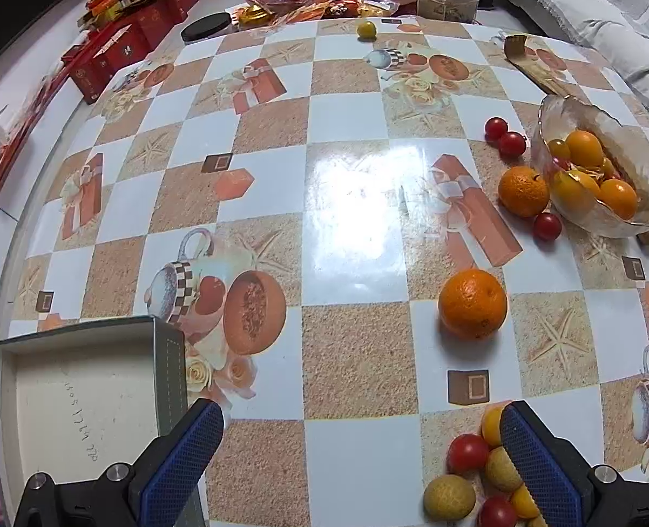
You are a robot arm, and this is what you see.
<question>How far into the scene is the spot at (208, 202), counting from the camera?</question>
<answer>240 millimeters.</answer>
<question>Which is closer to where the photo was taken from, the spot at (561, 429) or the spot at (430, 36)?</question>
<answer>The spot at (561, 429).</answer>
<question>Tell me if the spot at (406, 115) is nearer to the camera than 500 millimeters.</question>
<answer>Yep.</answer>
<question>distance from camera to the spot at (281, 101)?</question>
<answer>281 millimeters.</answer>
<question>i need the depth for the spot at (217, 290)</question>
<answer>208 millimeters.</answer>
